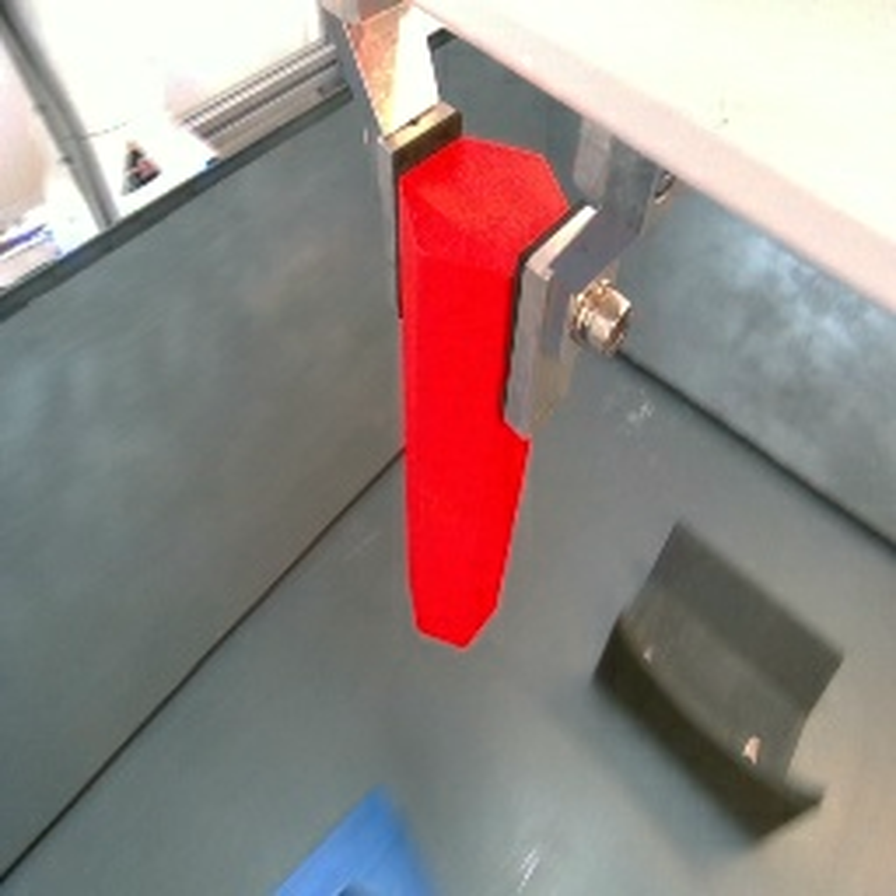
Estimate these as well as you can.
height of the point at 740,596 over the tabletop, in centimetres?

Approximately 2.9 cm

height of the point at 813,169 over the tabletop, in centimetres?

Approximately 34.4 cm

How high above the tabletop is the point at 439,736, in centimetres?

Approximately 0.0 cm

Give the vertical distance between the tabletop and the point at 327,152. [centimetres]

Approximately 15.0 cm

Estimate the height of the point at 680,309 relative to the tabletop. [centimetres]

Approximately 4.3 cm

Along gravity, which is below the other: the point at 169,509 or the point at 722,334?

The point at 722,334

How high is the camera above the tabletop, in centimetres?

Approximately 37.9 cm

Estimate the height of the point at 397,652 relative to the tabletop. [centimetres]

Approximately 0.0 cm

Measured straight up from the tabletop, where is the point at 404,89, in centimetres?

Approximately 31.8 cm

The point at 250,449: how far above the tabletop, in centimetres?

Approximately 6.2 cm

